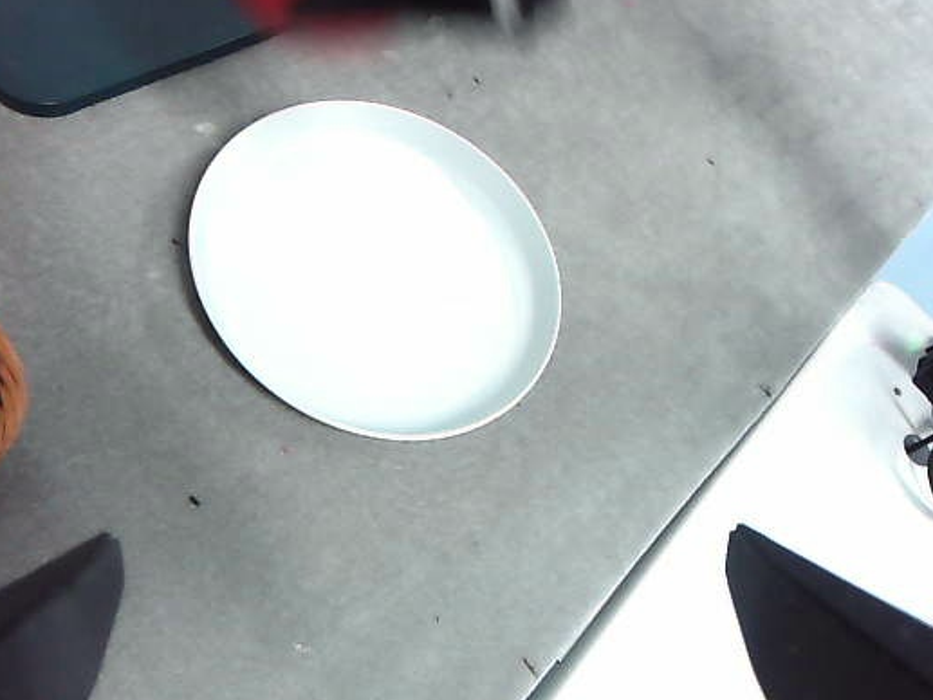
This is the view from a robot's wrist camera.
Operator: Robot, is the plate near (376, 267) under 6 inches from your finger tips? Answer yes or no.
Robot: No.
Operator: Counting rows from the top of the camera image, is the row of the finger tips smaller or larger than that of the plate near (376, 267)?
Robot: Larger.
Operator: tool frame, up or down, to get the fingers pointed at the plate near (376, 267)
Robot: Down.
